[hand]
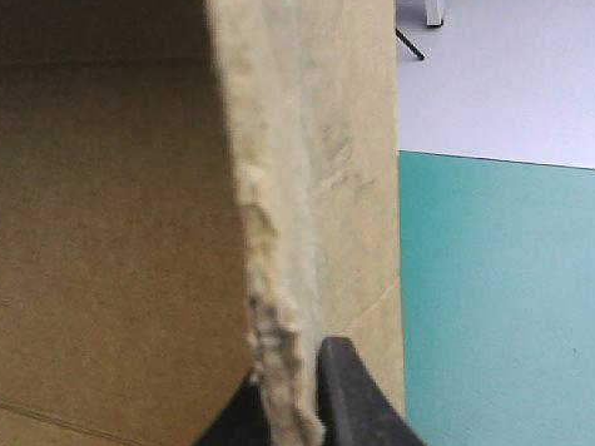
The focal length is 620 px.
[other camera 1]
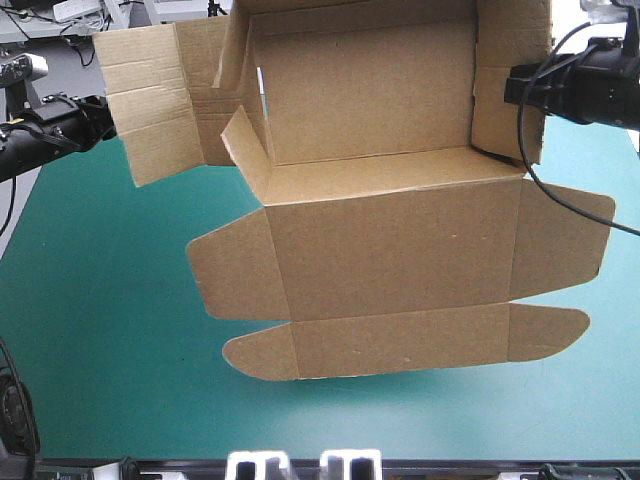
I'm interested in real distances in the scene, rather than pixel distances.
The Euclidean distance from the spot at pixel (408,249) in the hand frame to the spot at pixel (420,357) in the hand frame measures 13 cm.
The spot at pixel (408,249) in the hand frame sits 66 cm from the camera.
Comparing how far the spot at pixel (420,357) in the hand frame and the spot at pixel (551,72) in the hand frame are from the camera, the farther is the spot at pixel (551,72) in the hand frame.
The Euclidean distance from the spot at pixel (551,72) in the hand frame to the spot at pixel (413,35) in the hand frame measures 55 cm.
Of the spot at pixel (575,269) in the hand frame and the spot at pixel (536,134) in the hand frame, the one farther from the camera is the spot at pixel (536,134) in the hand frame.
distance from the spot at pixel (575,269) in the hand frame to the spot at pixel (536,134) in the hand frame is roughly 139 cm
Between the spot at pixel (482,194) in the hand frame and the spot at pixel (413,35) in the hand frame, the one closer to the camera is the spot at pixel (482,194) in the hand frame.
